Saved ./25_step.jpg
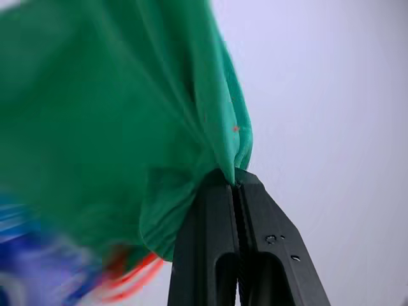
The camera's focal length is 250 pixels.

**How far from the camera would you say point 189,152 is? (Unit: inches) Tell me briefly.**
Maybe 4.2 inches.

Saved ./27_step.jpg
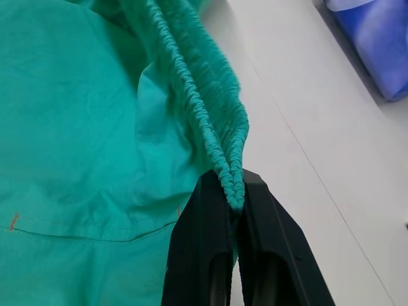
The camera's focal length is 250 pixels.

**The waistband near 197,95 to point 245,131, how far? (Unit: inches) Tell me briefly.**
Just about 0.9 inches.

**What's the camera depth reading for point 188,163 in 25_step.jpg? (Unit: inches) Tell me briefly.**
It's roughly 4.2 inches from the lens.

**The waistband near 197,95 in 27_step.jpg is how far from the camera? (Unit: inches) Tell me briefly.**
The waistband near 197,95 in 27_step.jpg sits about 3.7 inches away.

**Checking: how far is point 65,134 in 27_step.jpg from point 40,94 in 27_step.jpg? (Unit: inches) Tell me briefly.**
Close to 1.6 inches.

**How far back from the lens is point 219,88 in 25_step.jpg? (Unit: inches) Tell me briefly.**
Close to 3.0 inches.

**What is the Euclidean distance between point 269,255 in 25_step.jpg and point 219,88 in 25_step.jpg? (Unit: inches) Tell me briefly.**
Approximately 1.9 inches.

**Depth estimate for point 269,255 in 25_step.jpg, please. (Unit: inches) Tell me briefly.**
Roughly 2.4 inches.

